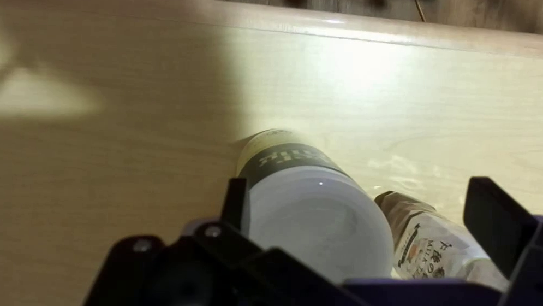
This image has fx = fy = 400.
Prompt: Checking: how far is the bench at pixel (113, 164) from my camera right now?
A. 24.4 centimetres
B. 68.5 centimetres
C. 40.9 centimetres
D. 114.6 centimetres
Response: C

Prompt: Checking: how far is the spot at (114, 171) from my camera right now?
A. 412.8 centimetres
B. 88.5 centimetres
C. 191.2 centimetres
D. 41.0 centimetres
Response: D

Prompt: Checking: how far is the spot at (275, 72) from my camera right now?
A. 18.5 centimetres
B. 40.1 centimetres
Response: B

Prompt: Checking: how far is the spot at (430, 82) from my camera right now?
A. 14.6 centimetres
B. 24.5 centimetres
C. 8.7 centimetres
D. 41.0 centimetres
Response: D

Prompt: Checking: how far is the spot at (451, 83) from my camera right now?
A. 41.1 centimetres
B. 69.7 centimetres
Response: A

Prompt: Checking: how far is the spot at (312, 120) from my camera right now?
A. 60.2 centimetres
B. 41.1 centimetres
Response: B

